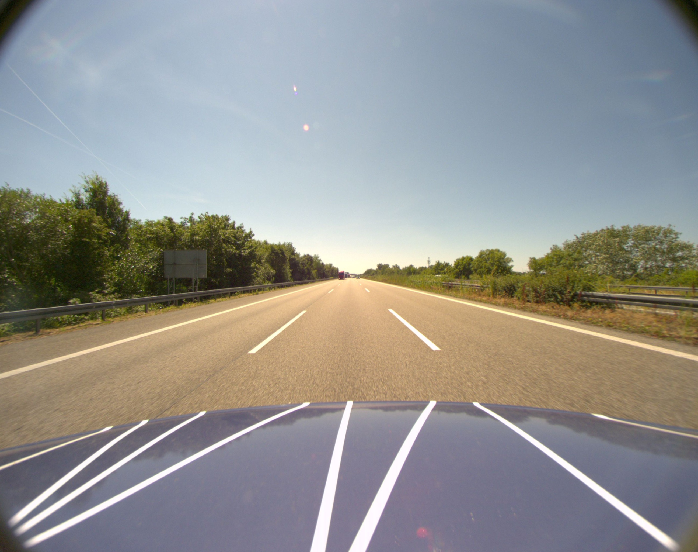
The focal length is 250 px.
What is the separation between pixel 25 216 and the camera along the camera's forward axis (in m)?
9.86

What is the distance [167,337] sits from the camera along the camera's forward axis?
723 centimetres

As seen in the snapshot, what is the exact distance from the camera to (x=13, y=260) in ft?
34.5

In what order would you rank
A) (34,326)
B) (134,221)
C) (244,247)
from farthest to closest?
(244,247) → (134,221) → (34,326)

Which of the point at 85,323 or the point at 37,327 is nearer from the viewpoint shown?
the point at 37,327

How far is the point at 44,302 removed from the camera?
10188 millimetres

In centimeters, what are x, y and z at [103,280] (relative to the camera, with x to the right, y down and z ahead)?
(-1383, 8, 1372)

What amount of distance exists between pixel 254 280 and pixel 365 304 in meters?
25.0

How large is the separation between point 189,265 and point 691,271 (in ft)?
146

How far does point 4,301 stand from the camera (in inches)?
376

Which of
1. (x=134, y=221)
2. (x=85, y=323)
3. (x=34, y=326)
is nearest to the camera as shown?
(x=34, y=326)

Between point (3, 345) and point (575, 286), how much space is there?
18271mm

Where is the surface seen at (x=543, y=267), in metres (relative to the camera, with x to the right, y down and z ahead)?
(32.43, -1.93, 41.09)

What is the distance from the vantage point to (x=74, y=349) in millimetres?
6144

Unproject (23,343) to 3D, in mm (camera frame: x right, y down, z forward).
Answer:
(-9019, 1789, 6763)

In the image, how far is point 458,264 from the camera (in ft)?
239

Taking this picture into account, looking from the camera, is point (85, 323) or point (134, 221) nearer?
point (85, 323)

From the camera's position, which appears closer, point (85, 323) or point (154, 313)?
point (85, 323)

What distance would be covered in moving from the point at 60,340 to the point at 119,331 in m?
1.28

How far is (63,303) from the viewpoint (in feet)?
36.0

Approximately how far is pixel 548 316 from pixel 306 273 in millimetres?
62115

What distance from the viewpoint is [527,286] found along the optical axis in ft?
34.5

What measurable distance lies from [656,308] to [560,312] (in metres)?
2.44
